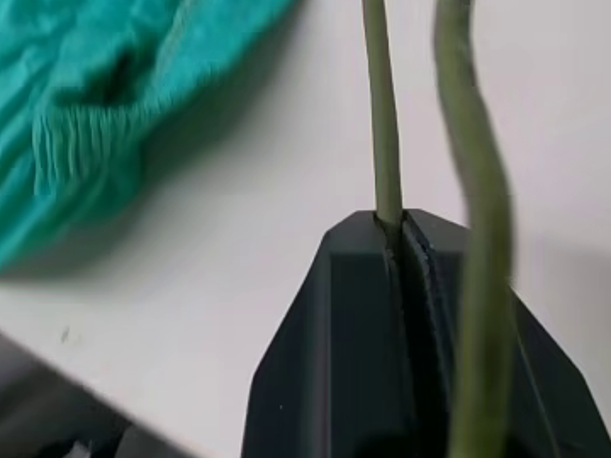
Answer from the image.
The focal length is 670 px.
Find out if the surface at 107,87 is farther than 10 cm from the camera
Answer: yes
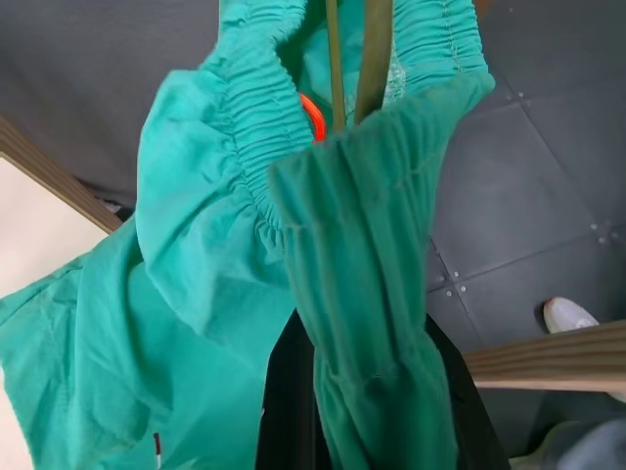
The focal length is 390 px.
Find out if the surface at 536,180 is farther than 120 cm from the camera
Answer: no
